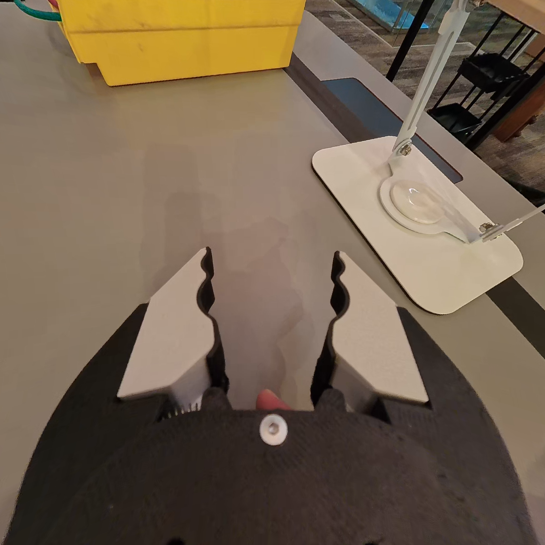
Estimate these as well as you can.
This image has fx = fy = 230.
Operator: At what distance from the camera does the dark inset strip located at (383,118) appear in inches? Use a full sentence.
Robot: The distance from the camera to the dark inset strip located at (383,118) comes out to 13.7 inches.
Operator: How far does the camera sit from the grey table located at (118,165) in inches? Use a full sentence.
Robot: The distance from the camera to the grey table located at (118,165) is 9.0 inches.
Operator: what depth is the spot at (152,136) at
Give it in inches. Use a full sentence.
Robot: Looking through the camera, the spot at (152,136) is about 10.1 inches away.
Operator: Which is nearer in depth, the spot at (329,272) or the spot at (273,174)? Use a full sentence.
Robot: When the spot at (329,272) and the spot at (273,174) are compared by distance to the camera, the closer is the spot at (329,272).
